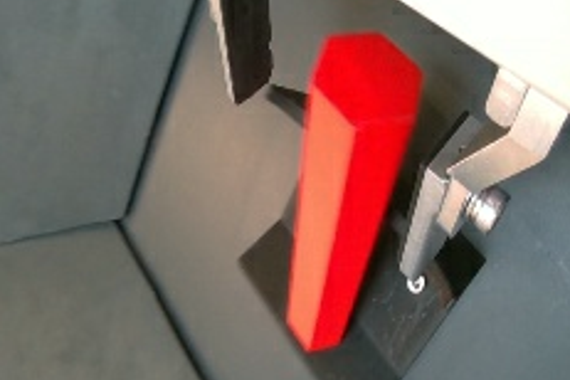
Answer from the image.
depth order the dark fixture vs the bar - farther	the dark fixture
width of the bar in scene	36 millimetres
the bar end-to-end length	151 millimetres
